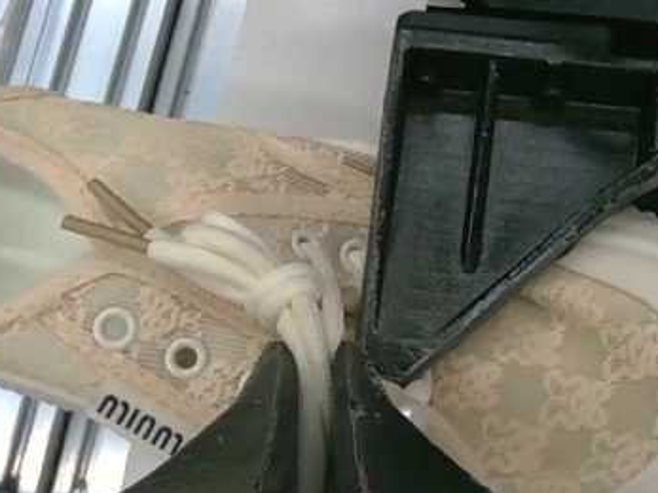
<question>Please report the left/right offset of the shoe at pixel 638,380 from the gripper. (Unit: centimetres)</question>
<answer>right: 7.3</answer>
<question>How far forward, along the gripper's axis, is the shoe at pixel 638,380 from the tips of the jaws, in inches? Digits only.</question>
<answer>0.4</answer>
